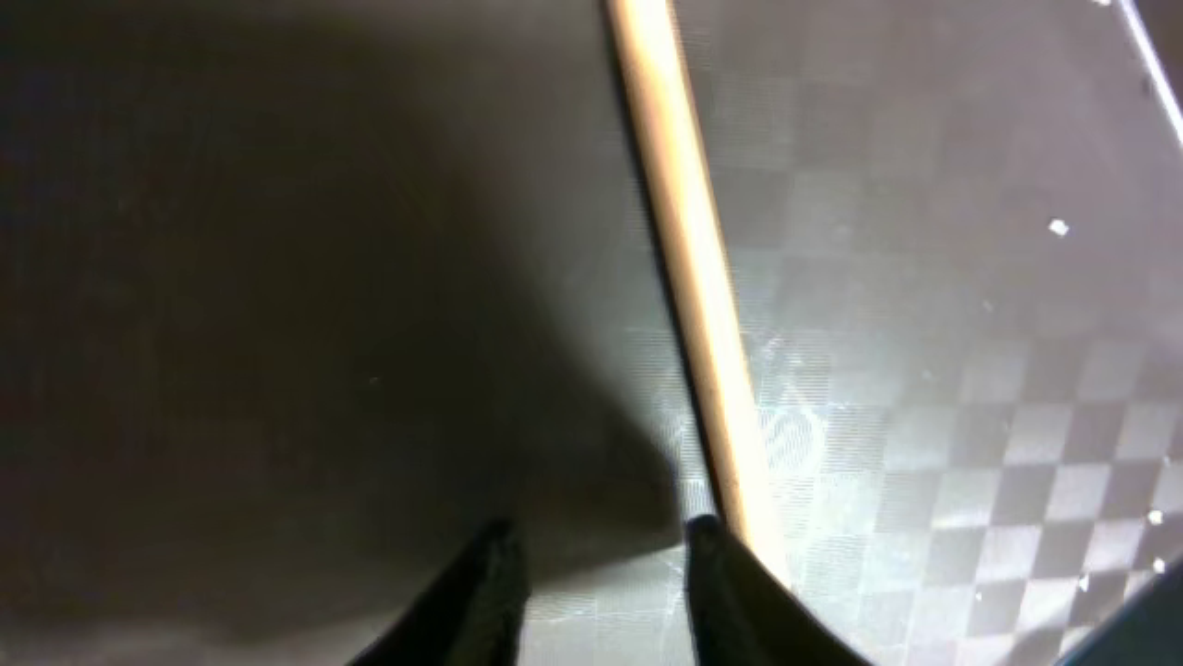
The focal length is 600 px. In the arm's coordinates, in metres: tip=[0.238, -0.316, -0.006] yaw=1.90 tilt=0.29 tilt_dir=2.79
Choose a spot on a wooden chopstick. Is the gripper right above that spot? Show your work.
Wooden chopstick: at (688, 278)
Going straight down, the gripper lands at: (586, 536)
Error right in the image ≈ 0.014 m
Error up in the image ≈ 0.043 m
Image right, in the arm's axes = (cos(yaw), sin(yaw)) = (cos(1.90), sin(1.90)) = (-0.323, 0.946)
Image up, in the arm's axes = (-sin(yaw), cos(yaw)) = (-0.946, -0.323)
Move = error right * image right + error up * image up = 0.014 * (-0.323, 0.946) + 0.043 * (-0.946, -0.323) = (-0.045, -0.001) m
New position = tip + move = (0.238, -0.316) + (-0.045, -0.001) = (0.193, -0.317) m
Distance to move = sqrt((-0.045)^2 + (-0.001)^2) = 0.045 m
Lined up (within 0.02 m)? 0.045 >= 0.02, so no
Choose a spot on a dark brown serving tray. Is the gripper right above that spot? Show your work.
Dark brown serving tray: at (278, 278)
Going straight down, the gripper lands at: (586, 536)
Error right in the image ≈ -0.042 m
Error up in the image ≈ 0.043 m
Image right, in the arm's axes = (cos(yaw), sin(yaw)) = (cos(1.90), sin(1.90)) = (-0.323, 0.946)
Image up, in the arm's axes = (-sin(yaw), cos(yaw)) = (-0.946, -0.323)
Move = error right * image right + error up * image up = -0.042 * (-0.323, 0.946) + 0.043 * (-0.946, -0.323) = (-0.027, -0.054) m
New position = tip + move = (0.238, -0.316) + (-0.027, -0.054) = (0.211, -0.370) m
Distance to move = sqrt((-0.027)^2 + (-0.054)^2) = 0.060 m
Lined up (within 0.02 m)? 0.060 >= 0.02, so no
